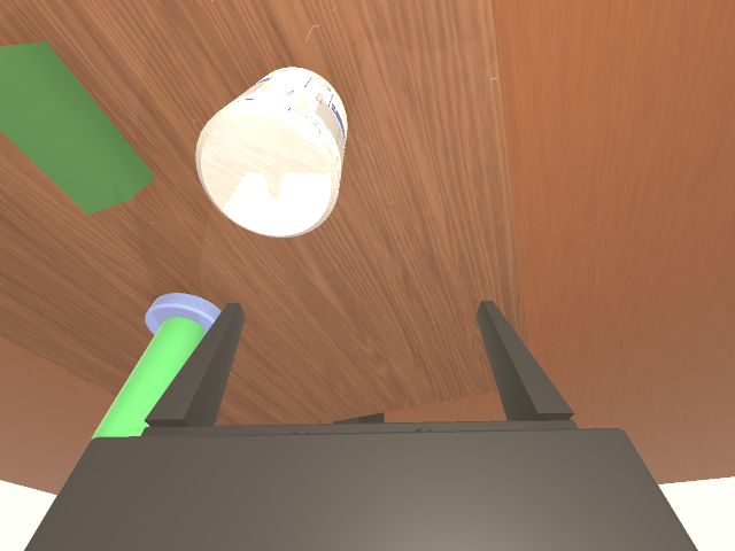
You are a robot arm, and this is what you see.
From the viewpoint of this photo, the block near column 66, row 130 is 21.0 cm away.
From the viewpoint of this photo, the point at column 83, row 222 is 30.5 cm away.
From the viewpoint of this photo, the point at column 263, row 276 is 35.3 cm away.
